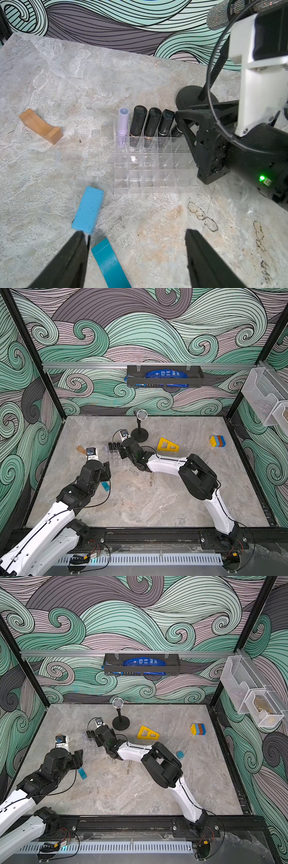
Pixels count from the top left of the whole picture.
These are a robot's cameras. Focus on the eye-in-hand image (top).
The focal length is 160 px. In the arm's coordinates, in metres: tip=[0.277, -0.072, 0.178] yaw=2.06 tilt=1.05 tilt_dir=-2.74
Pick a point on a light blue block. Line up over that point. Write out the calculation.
Light blue block: pixel (88, 210)
Where the gripper would land: (119, 250)
Gap right in the picture ≈ -0.049 m
Gap up in the picture ≈ 0.045 m
Picture right, in the arm's axes = (cos(yaw), sin(yaw)) = (cos(2.06), sin(2.06)) = (-0.470, 0.883)
Picture up, in the arm's axes = (-sin(yaw), cos(yaw)) = (-0.883, -0.470)
Move = gap right * picture right + gap up * picture up = -0.049 * (-0.470, 0.883) + 0.045 * (-0.883, -0.470) = (-0.017, -0.064) m
Goal = tip + move = (0.277, -0.072) + (-0.017, -0.064) = (0.260, -0.136) m
Distance to move = sqrt((-0.017)^2 + (-0.064)^2) = 0.066 m
Already lined up (within 0.02 m)? 0.066 >= 0.02, so no
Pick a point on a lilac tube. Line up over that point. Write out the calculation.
Lilac tube: pixel (123, 122)
Where the gripper would land: (119, 250)
Gap right in the picture ≈ -0.009 m, ignoring height (the point only appears right of the landing spot because of the viewpoint)
Gap up in the picture ≈ 0.154 m
Picture right, in the arm's axes = (cos(yaw), sin(yaw)) = (cos(2.06), sin(2.06)) = (-0.470, 0.883)
Picture up, in the arm's axes = (-sin(yaw), cos(yaw)) = (-0.883, -0.470)
Move = gap right * picture right + gap up * picture up = -0.009 * (-0.470, 0.883) + 0.154 * (-0.883, -0.470) = (-0.132, -0.080) m
Goal = tip + move = (0.277, -0.072) + (-0.132, -0.080) = (0.145, -0.152) m
Distance to move = sqrt((-0.132)^2 + (-0.080)^2) = 0.154 m
Already lined up (within 0.02 m)? 0.154 >= 0.02, so no
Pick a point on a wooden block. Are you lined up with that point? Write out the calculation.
Wooden block: pixel (40, 126)
Where the gripper would land: (119, 250)
Gap right in the picture ≈ -0.160 m
Gap up in the picture ≈ 0.185 m
Picture right, in the arm's axes = (cos(yaw), sin(yaw)) = (cos(2.06), sin(2.06)) = (-0.470, 0.883)
Picture up, in the arm's axes = (-sin(yaw), cos(yaw)) = (-0.883, -0.470)
Move = gap right * picture right + gap up * picture up = -0.160 * (-0.470, 0.883) + 0.185 * (-0.883, -0.470) = (-0.088, -0.228) m
Goal = tip + move = (0.277, -0.072) + (-0.088, -0.228) = (0.189, -0.300) m
Distance to move = sqrt((-0.088)^2 + (-0.228)^2) = 0.244 m
Lined up (within 0.02 m)? 0.244 >= 0.02, so no
